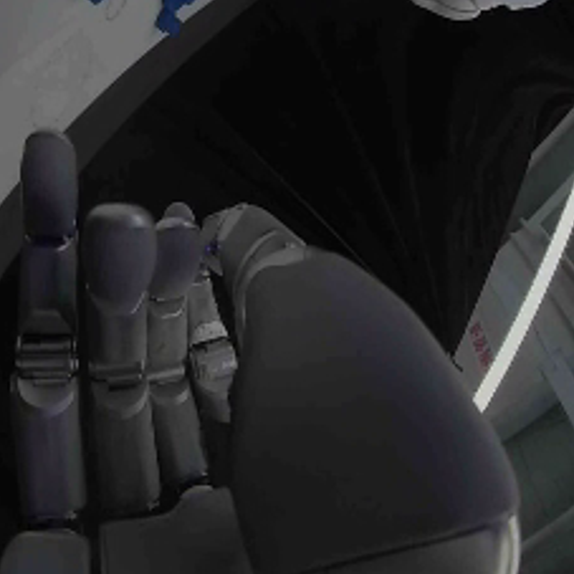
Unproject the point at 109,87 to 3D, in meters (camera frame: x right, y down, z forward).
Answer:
(-0.176, -0.160, 0.291)

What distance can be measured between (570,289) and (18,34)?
110.22 inches

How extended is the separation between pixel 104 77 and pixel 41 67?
0.360ft

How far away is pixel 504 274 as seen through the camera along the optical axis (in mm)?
2583

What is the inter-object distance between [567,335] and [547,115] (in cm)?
127.6

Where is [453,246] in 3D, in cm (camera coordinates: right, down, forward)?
(60.3, -11.5, 115.2)

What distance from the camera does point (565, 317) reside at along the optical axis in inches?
74.67

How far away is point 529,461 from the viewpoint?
1947 mm

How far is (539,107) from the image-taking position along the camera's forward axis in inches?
45.00

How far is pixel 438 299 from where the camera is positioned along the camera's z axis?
1.21 m

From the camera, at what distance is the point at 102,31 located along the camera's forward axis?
199 millimetres

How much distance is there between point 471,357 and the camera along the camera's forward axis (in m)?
2.55

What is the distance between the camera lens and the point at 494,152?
1.10 metres

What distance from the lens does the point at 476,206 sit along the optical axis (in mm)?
1151

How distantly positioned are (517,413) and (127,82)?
8.855 feet

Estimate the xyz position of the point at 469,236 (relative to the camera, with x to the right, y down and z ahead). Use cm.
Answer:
(68.7, -15.0, 118.3)
